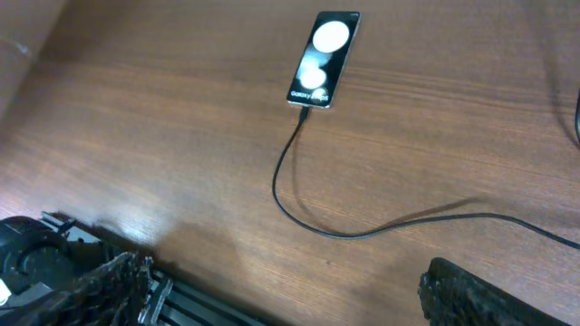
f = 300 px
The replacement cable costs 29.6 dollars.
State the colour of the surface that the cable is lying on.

The surface is brown.

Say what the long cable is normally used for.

Carrying power or data

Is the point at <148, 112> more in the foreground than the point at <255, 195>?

no

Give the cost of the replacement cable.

The replacement cable costs 29.6 dollars.

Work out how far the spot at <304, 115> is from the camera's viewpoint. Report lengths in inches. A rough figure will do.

The depth is 17 inches.

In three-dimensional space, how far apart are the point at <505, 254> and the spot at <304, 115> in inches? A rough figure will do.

11 inches

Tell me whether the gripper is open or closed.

The gripper is open.

